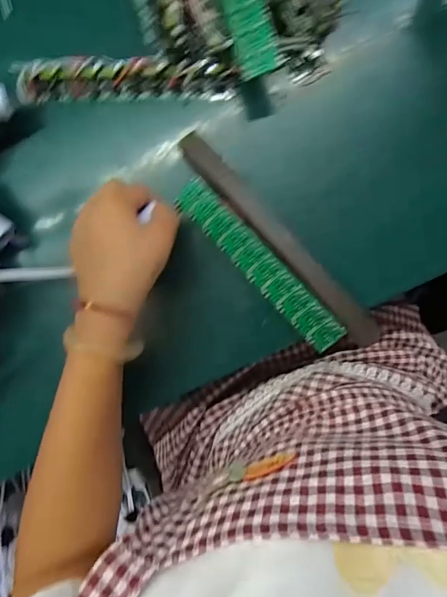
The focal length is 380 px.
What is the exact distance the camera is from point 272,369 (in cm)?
42.7

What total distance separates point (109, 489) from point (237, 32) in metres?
0.395

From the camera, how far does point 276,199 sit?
12.85 inches

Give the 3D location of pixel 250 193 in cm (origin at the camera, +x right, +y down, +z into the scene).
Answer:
(2.4, -9.1, 32.7)

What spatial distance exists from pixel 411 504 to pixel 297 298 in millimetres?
175

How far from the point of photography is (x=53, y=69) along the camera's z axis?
0.339 metres

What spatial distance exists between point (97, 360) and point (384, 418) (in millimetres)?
215

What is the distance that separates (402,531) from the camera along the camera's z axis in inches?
7.46

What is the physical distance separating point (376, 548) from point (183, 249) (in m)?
0.269

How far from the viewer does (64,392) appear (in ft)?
0.972

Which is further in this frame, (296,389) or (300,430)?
(296,389)

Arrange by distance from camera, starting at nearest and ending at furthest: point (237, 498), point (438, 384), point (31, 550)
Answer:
point (237, 498)
point (31, 550)
point (438, 384)

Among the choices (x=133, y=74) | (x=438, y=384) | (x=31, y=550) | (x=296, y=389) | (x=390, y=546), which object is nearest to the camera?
(x=390, y=546)

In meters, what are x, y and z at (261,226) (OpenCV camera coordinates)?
(0.033, -0.063, 0.330)

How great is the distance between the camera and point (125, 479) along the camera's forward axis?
69.8cm

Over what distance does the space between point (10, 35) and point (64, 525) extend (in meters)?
0.479

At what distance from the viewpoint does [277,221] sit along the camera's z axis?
0.328 meters

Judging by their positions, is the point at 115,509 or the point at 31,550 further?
the point at 115,509

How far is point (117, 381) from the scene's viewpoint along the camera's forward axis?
31.0 cm

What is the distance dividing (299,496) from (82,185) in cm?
32.7

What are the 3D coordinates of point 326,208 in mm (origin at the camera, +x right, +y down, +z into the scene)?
(87, -77, 325)

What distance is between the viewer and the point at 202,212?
337mm
